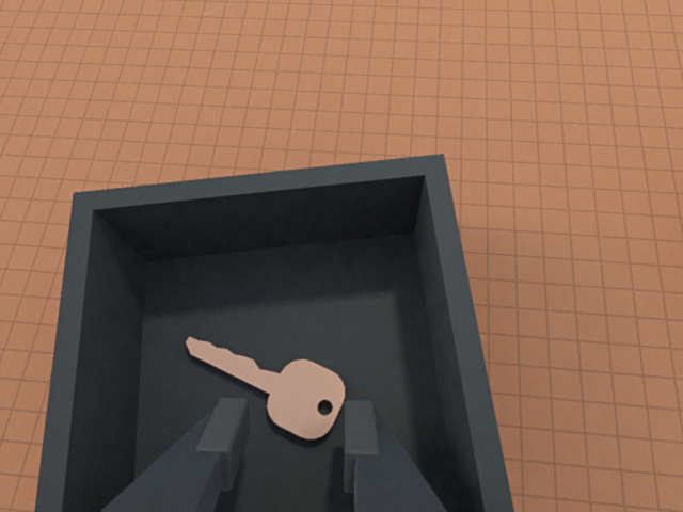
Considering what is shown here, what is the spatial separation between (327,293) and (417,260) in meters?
0.028

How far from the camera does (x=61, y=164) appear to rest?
17.8cm

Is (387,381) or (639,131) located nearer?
(387,381)

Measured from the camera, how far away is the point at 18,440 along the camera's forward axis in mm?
144

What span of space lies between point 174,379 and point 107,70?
11.9cm

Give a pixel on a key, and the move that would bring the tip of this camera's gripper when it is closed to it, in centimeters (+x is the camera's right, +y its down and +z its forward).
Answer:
[284,388], offset (-0.4, -0.4, 1.3)

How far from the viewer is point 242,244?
0.155 meters

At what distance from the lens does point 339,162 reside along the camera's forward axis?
0.173 metres

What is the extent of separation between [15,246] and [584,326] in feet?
0.567

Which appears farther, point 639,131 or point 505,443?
point 639,131

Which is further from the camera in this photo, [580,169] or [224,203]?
[580,169]

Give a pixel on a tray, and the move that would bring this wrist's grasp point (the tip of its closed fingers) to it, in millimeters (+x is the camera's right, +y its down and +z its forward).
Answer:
(273, 303), offset (-9, -25, 25)

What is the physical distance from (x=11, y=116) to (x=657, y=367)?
0.221 m

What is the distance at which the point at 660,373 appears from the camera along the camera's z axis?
0.142 m

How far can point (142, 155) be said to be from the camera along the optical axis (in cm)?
17.8

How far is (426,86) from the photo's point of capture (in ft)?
0.599

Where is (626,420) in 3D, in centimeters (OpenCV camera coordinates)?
(7.4, 4.3, 13.8)

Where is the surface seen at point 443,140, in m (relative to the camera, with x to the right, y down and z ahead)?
(0.033, -0.038, 0.174)

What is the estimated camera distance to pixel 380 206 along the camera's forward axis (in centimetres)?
14.0
